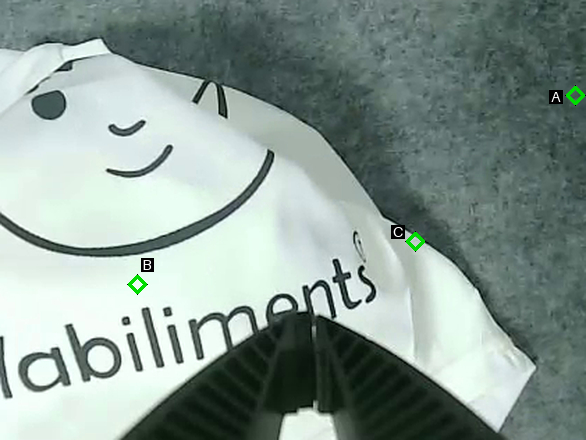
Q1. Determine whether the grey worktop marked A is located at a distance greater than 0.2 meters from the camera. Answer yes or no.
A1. yes

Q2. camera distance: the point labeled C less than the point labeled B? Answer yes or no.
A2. no

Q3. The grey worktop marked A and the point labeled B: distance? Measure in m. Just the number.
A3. 0.191

